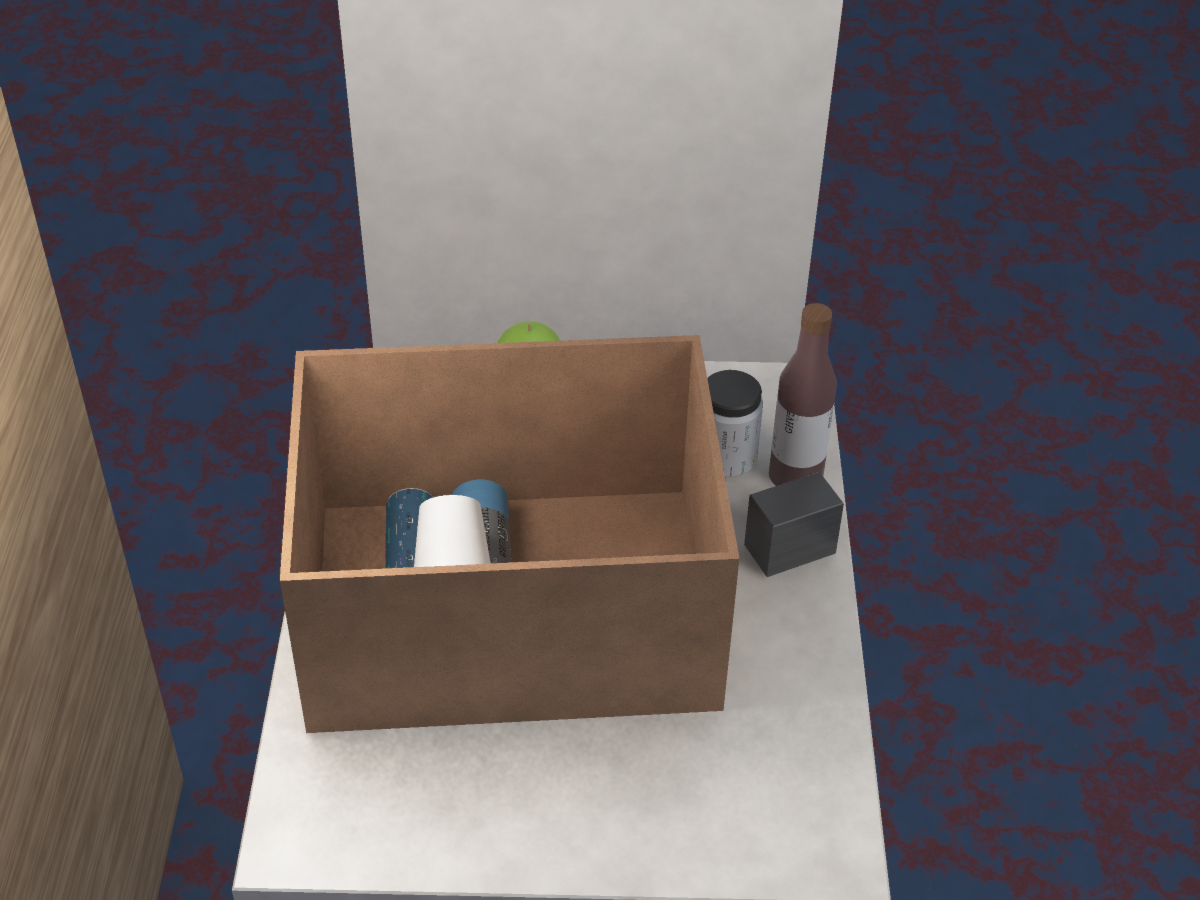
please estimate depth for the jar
Approx. 1.85 m.

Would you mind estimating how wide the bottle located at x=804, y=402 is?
Approx. 0.06 m.

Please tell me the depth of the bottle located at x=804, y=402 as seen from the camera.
Approx. 1.81 m.

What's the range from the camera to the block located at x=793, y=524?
Approx. 1.77 m.

